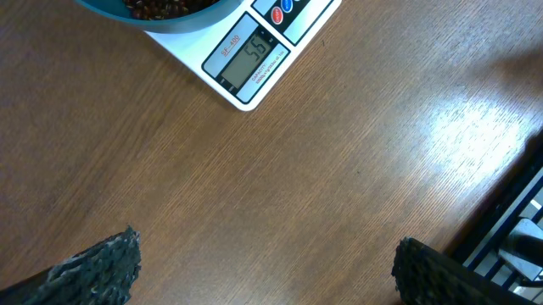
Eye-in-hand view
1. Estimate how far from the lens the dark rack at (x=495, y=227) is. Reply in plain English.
Maybe 27.6 cm.
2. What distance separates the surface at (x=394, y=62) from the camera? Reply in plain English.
That's 28.4 cm.
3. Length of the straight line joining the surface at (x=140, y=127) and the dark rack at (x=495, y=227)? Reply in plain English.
Best guess: 37.1 cm.
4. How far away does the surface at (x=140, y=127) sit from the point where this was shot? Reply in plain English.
27.4 cm, roughly.
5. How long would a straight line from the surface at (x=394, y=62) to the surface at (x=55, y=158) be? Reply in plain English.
Just about 35.7 cm.
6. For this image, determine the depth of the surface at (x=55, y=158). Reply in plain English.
Its depth is about 27.1 cm.
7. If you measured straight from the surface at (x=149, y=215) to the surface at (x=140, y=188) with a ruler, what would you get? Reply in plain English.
2.9 cm or so.
